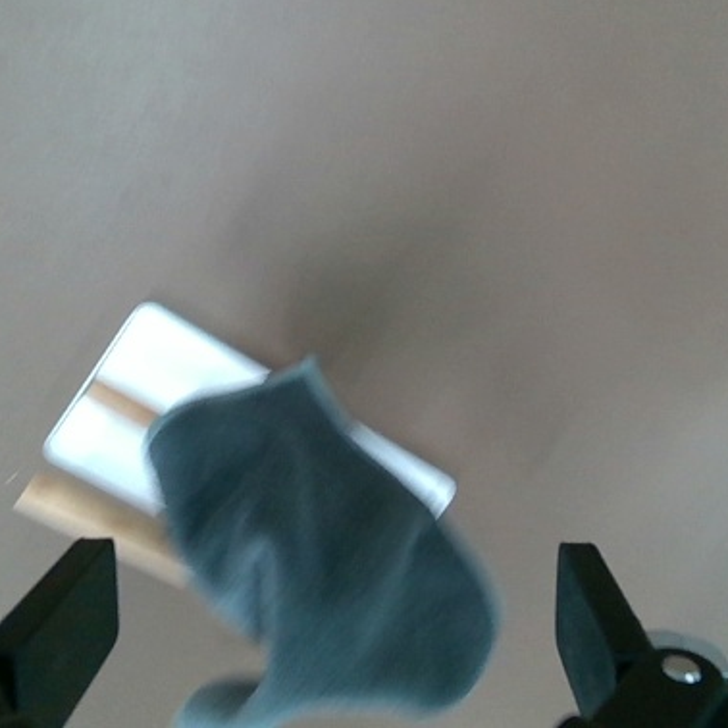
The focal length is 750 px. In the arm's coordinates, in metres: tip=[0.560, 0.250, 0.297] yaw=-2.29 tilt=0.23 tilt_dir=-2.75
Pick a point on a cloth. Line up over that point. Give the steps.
Cloth: pixel (309, 546)
Going straight down, the gripper lands at: (269, 286)
Error right in the image ≈ 0.005 m
Error up in the image ≈ -0.090 m
Image right, in the arm's axes = (cos(yaw), sin(yaw)) = (cos(-2.29), sin(-2.29)) = (-0.659, -0.752)
Image up, in the arm's axes = (-sin(yaw), cos(yaw)) = (0.752, -0.659)
Move = error right · image right + error up · image up = 0.005 · (-0.659, -0.752) + (-0.090) · (0.752, -0.659) = (-0.071, 0.056) m
Goal = tip + move = (0.560, 0.250) + (-0.071, 0.056) = (0.489, 0.306) m
Distance to move = √((-0.071)² + 0.056²) = 0.090 m
Lined up already (within 0.02 m)? 0.090 ≥ 0.02, so no
